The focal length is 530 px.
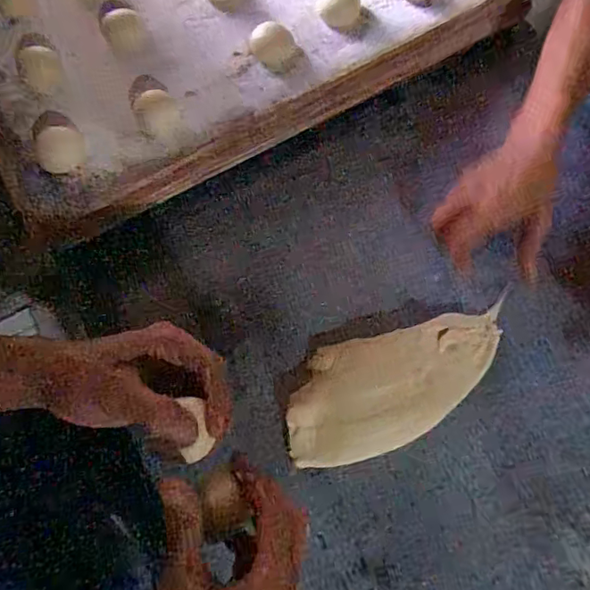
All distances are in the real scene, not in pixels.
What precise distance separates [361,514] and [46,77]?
20.67 inches

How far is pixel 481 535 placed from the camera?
459 millimetres

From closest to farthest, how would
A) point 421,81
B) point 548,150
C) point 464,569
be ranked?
point 464,569 → point 548,150 → point 421,81

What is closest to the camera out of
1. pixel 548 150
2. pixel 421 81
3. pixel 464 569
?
pixel 464 569

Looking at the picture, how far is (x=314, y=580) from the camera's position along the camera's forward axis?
17.97 inches

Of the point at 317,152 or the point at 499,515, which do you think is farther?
the point at 317,152

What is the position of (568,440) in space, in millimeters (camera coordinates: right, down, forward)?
(241, 124, 474)

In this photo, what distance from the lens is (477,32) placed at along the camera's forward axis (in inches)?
22.40

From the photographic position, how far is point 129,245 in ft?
1.717

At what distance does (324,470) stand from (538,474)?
184 millimetres

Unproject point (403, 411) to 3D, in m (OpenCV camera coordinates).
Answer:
(0.097, 0.099, 0.478)

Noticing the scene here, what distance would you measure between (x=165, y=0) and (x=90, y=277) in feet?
1.062

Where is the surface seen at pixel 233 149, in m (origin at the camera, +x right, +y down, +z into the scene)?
(-0.062, -0.148, 0.515)

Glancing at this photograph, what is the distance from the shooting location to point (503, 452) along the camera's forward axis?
0.480 meters

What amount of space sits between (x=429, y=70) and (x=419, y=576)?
0.501m

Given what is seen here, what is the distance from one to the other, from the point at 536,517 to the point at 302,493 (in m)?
0.197

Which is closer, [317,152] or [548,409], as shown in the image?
[548,409]

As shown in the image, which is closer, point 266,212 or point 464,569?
point 464,569

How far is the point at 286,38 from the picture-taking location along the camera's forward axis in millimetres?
520

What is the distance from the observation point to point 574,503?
462mm

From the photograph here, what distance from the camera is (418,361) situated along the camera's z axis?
0.473m

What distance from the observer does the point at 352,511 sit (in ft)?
1.547

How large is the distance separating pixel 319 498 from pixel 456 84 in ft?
1.527
